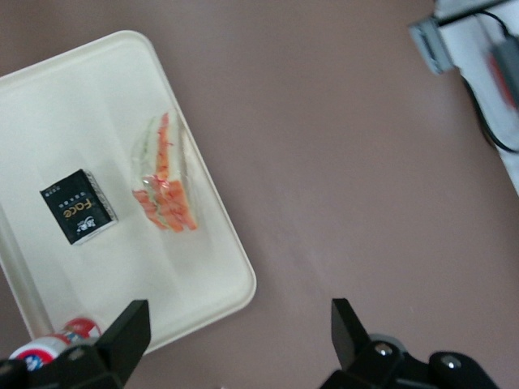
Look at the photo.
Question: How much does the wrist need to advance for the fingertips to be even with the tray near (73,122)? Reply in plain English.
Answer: Roughly 24.9 centimeters ahead of the tips.

